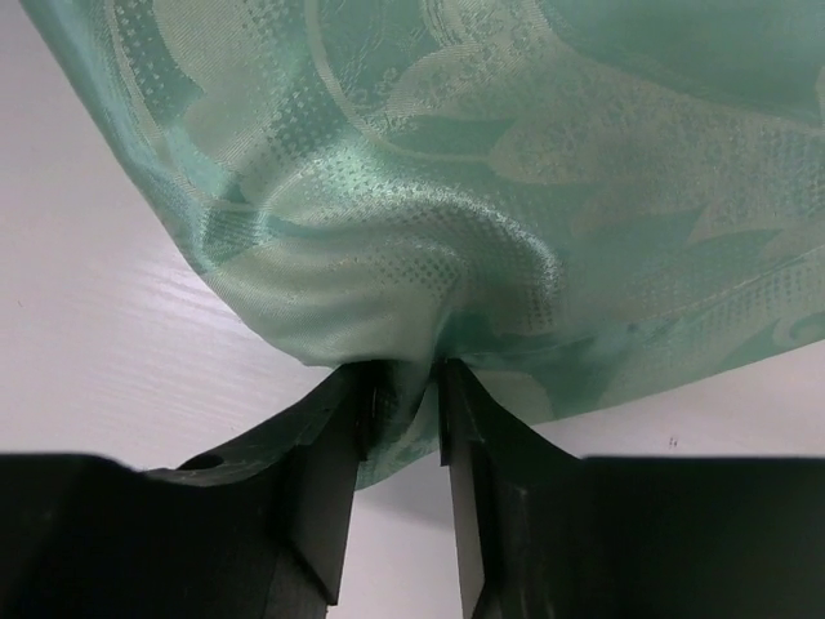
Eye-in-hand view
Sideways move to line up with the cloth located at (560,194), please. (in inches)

right 1.5in

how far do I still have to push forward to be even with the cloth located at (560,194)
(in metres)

0.017m

